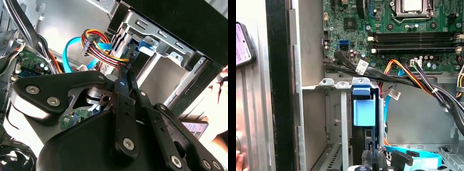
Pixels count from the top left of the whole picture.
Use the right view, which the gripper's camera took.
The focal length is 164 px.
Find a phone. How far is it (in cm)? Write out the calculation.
Location: (239, 44)
Endpoints: (243, 24), (243, 64)
Span in the image = 64 - 24 = 40 px
True span ≈ 7.6 cm
Depth = focal length * true span / span in the image = 164 * 7.6 / 40 = 31.2 cm
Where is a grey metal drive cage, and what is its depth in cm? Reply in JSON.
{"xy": [334, 116], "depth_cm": 32.1}
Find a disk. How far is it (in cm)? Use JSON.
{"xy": [364, 110], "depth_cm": 16.2}
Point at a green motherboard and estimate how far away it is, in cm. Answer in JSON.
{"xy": [404, 38], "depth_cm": 28.1}
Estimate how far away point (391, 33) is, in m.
0.283
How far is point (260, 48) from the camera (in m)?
0.320
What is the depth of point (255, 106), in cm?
33.2
